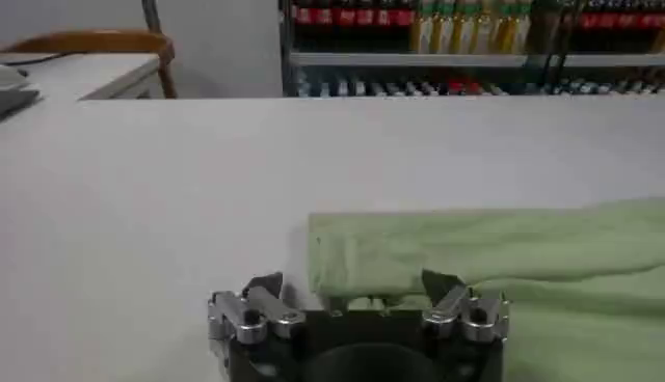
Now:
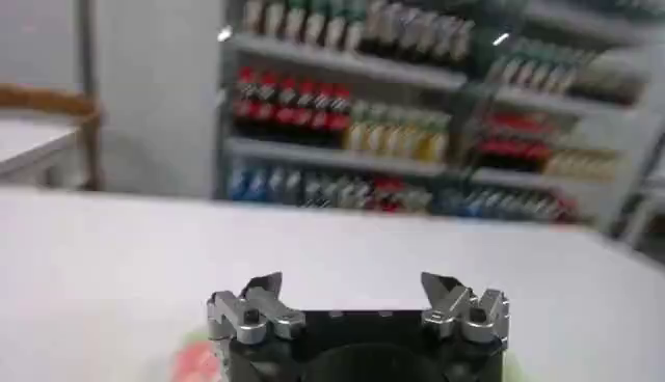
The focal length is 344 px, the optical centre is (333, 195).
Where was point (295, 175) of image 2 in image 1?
[361, 86]
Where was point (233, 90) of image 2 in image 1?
[293, 1]
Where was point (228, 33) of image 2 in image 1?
out of view
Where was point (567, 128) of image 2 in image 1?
out of view
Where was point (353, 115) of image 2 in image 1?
[422, 8]
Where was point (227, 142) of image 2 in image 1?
[290, 57]
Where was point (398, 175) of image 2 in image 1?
[472, 74]
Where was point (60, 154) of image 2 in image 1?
[149, 78]
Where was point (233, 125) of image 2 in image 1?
[295, 36]
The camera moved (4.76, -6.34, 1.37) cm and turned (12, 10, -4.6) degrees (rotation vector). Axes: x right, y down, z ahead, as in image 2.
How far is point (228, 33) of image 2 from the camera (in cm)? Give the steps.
In image 1: out of view, so can't triangulate
Estimated depth ≈ 102.7 cm
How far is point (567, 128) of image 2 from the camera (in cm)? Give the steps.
In image 1: out of view, so can't triangulate
Estimated depth ≈ 201.6 cm
